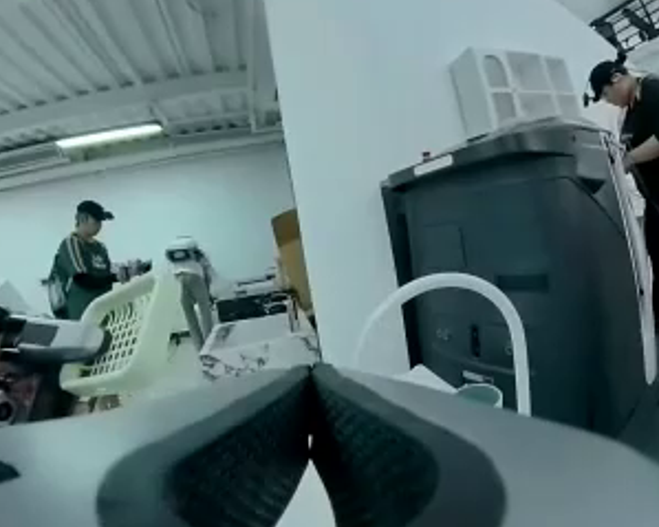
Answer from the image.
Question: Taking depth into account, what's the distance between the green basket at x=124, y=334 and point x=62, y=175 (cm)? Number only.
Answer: 437

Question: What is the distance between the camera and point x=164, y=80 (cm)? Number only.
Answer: 260

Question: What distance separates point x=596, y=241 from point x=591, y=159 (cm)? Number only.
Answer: 18

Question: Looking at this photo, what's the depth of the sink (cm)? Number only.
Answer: not found

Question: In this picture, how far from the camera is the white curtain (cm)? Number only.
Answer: not in view

